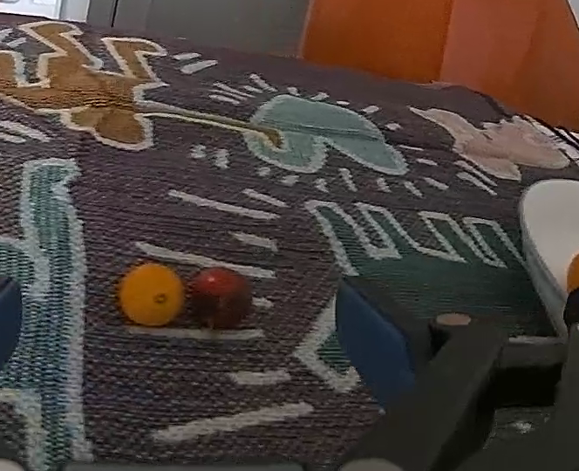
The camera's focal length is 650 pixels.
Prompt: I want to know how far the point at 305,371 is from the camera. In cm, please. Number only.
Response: 25.4

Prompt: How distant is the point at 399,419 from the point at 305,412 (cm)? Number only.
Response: 16.5

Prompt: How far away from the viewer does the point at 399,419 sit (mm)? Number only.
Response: 78

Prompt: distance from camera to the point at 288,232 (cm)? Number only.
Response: 32.2

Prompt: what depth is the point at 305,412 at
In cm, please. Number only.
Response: 23.7

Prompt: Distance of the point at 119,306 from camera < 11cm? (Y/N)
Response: N

